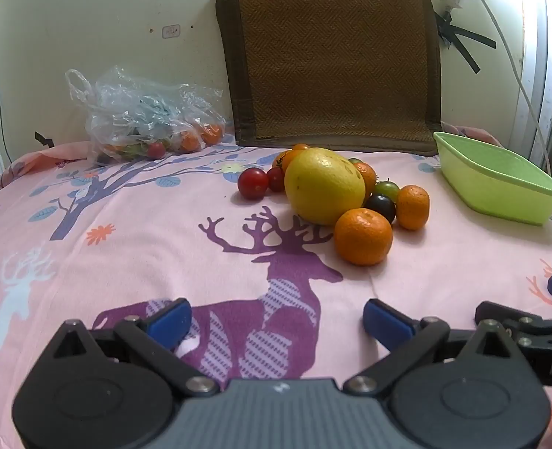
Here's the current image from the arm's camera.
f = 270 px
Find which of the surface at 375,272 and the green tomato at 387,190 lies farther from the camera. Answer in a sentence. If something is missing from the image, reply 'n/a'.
That's the green tomato at 387,190.
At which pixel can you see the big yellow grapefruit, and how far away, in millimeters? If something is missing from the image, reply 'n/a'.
324,186, 188 mm
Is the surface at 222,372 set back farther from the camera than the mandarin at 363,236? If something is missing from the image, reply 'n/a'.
No.
